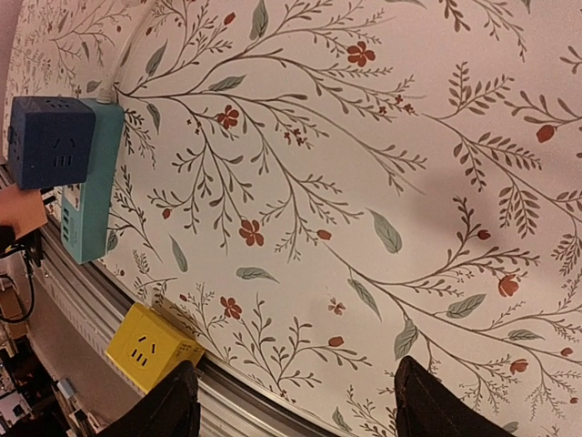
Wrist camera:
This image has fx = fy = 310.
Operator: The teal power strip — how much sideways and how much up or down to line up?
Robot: Left: 18 cm / up: 0 cm
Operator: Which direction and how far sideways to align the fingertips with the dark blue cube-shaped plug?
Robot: Left: 16 cm
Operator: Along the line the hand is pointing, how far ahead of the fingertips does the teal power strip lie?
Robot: 16 cm
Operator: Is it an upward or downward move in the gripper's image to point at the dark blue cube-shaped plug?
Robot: Up
